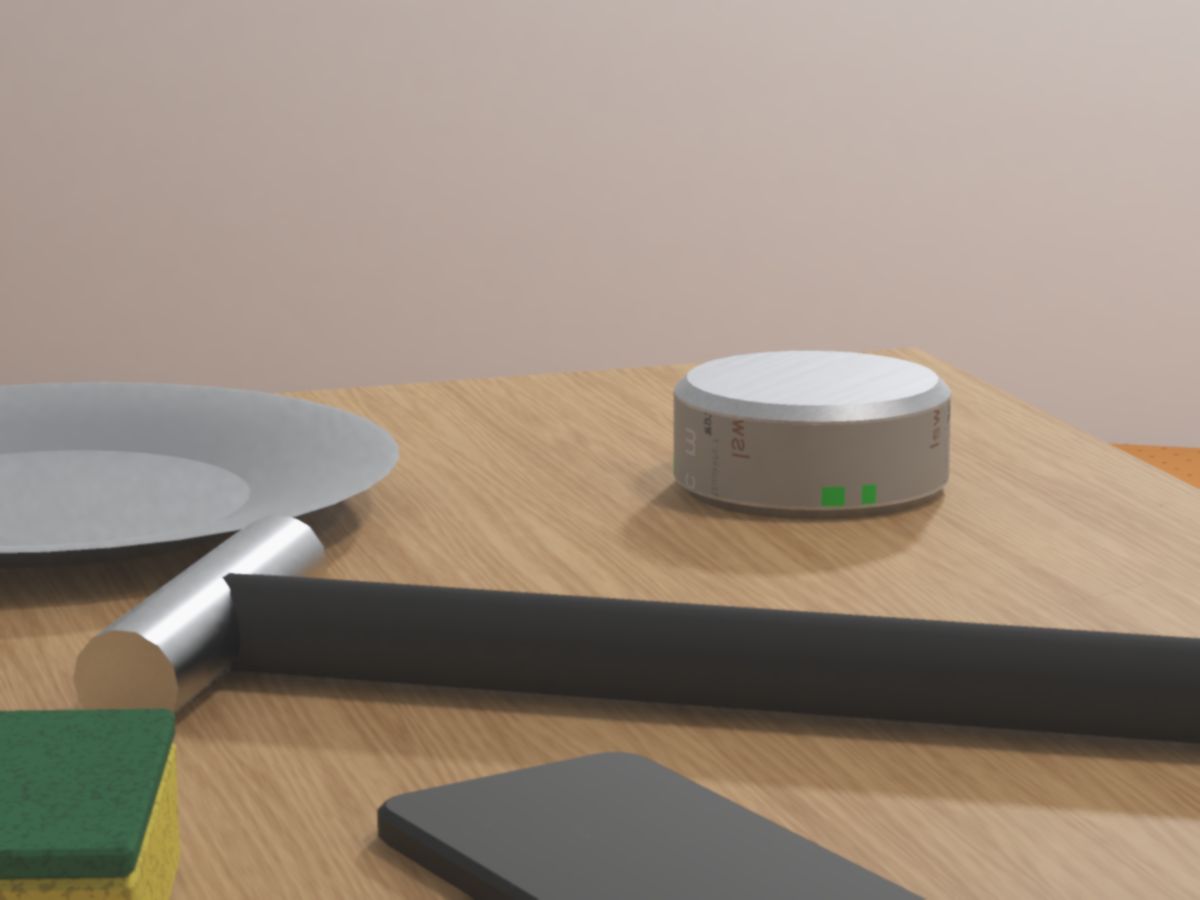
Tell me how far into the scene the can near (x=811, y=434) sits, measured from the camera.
Roughly 38.9 in.
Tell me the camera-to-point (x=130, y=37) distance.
About 165.1 in from the camera.
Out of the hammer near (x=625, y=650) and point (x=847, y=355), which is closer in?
Going with the hammer near (x=625, y=650).
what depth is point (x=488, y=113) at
161.8 in.
